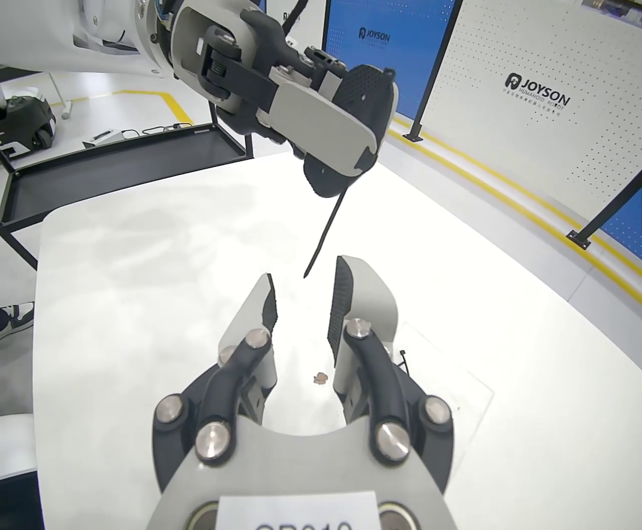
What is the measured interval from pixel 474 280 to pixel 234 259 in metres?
0.321

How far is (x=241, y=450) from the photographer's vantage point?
0.057 metres

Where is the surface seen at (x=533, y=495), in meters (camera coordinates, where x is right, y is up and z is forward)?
(0.187, -0.187, 0.179)

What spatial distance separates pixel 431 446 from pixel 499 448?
225 millimetres

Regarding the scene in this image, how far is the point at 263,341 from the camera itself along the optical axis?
0.273 feet

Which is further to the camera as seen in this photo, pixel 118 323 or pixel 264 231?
pixel 264 231

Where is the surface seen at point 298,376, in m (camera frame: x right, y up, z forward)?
(-0.010, -0.102, 0.228)

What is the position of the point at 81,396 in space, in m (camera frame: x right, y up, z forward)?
(-0.198, -0.112, 0.207)

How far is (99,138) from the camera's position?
1417 millimetres

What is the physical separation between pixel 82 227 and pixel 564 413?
62.3 cm

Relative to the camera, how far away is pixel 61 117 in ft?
5.744

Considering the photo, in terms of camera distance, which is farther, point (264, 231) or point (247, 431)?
point (264, 231)

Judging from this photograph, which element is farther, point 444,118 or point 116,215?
point 444,118

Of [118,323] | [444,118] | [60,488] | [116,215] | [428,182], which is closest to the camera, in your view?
[60,488]

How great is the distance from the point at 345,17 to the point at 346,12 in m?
0.035

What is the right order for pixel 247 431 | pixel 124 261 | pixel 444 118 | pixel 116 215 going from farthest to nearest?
1. pixel 444 118
2. pixel 116 215
3. pixel 124 261
4. pixel 247 431

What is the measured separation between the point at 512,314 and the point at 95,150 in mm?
1182

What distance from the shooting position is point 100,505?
0.526 ft

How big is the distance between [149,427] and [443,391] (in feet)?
0.849

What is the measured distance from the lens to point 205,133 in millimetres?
903

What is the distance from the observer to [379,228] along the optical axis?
0.370 metres

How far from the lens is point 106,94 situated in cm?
205.7

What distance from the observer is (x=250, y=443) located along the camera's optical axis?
5.8cm
